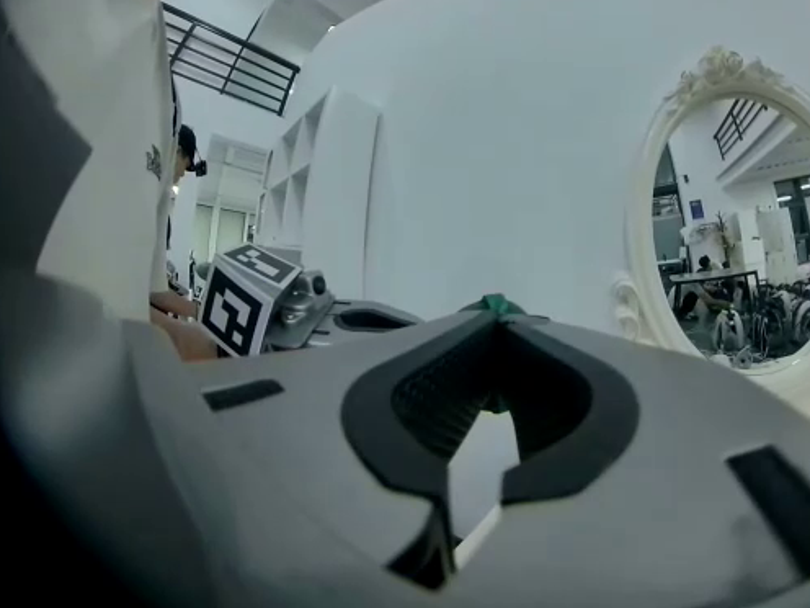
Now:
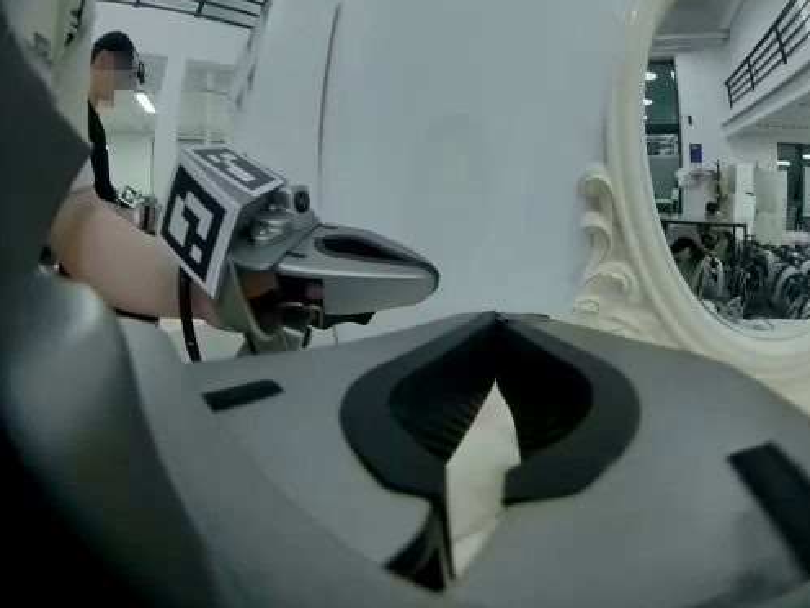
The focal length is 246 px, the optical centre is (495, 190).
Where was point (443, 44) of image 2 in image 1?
[489, 170]
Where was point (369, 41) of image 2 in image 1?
[416, 156]
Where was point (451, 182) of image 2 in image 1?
[506, 283]
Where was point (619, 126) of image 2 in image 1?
[636, 239]
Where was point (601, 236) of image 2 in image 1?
[631, 323]
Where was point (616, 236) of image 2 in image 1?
[642, 322]
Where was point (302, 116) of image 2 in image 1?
[350, 216]
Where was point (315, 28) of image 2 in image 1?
[359, 135]
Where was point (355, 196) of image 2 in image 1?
[407, 292]
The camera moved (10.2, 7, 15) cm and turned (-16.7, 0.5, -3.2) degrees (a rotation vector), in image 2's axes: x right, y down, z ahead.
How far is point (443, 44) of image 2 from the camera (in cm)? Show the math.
Same point in image 1: (489, 170)
Lens distortion: too large to triangulate
Depth by eye ≈ 49.6 cm
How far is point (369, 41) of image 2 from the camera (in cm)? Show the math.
Same point in image 1: (416, 156)
Lens distortion: too large to triangulate
Depth by eye ≈ 64.0 cm
